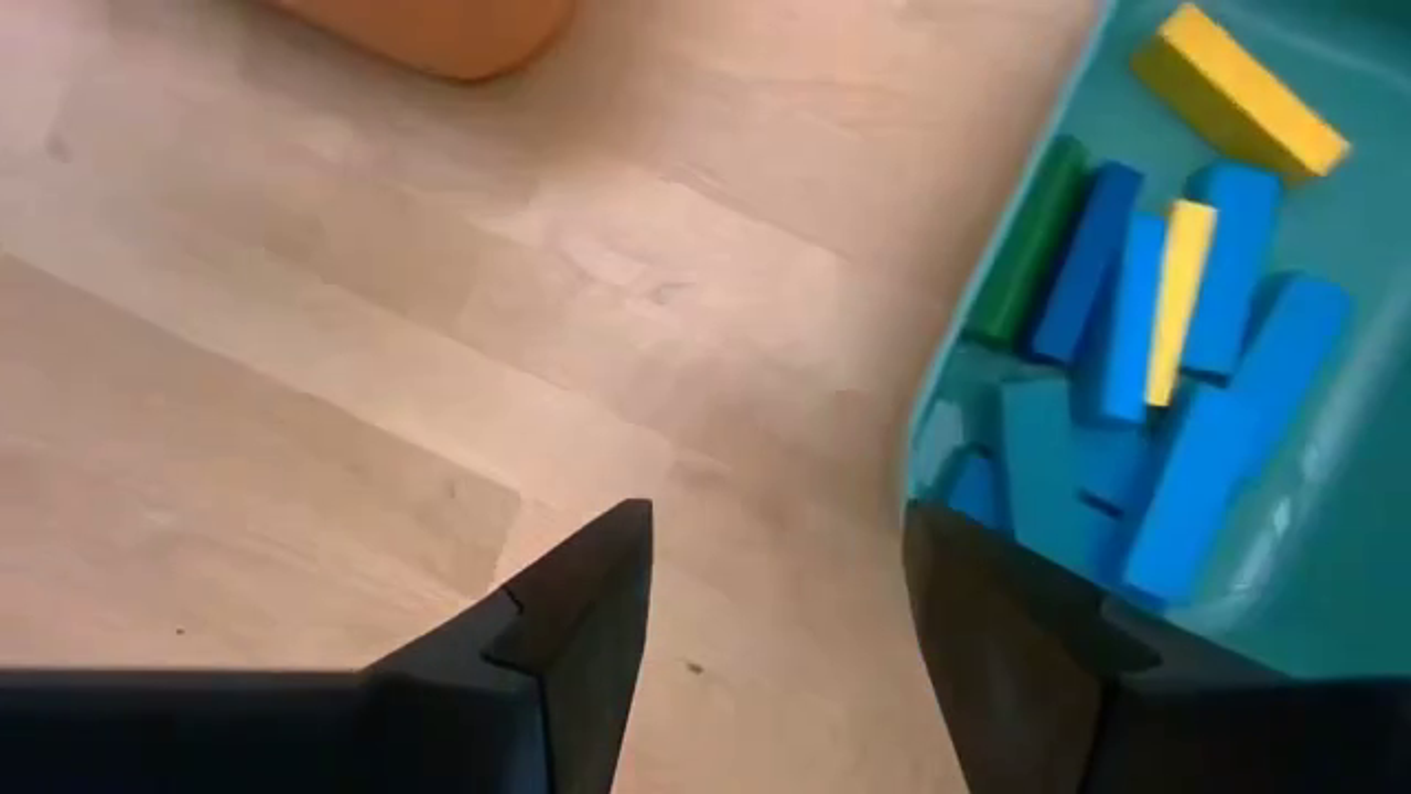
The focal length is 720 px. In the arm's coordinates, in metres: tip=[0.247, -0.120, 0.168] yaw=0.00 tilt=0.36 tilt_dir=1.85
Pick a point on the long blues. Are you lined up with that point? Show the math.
Long blues: at (1202, 442)
Spot straight below the gripper: (784, 440)
Offset right in the picture ≈ 0.146 m
Offset up in the picture ≈ 0.002 m
Picture right, in the arm's axes = (cos(yaw), sin(yaw)) = (cos(0.00), sin(0.00)) = (1.000, 0.000)
Picture up, in the arm's axes = (-sin(yaw), cos(yaw)) = (0.000, 1.000)
Move = offset right × picture right + offset up × picture up = 0.146 × (1.000, 0.000) + 0.002 × (0.000, 1.000) = (0.146, 0.002) m
New position = tip + move = (0.247, -0.120) + (0.146, 0.002) = (0.393, -0.118) m
Length of the move = √(0.146² + 0.002²) = 0.146 m
Lined up (within 0.02 m)? 0.146 ≥ 0.02, so no
